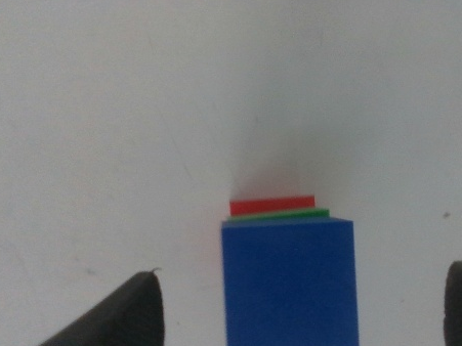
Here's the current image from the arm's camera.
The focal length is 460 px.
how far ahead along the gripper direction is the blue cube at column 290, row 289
~2.1 inches
